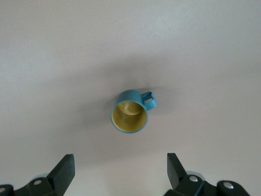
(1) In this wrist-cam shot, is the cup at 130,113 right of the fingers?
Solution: Yes
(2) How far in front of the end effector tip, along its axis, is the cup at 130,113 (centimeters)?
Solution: About 28.8 cm
